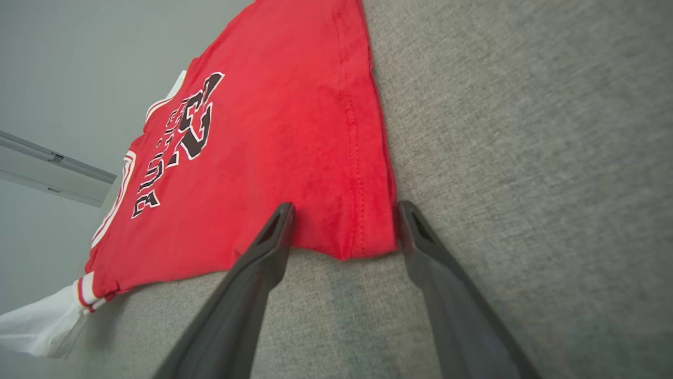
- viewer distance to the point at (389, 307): 8.9 centimeters
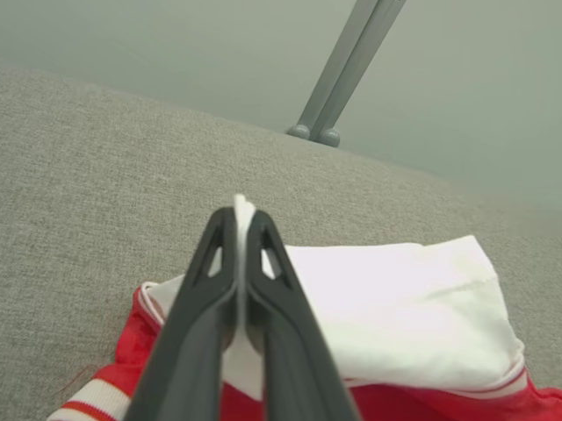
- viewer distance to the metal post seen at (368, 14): 64.8 centimeters
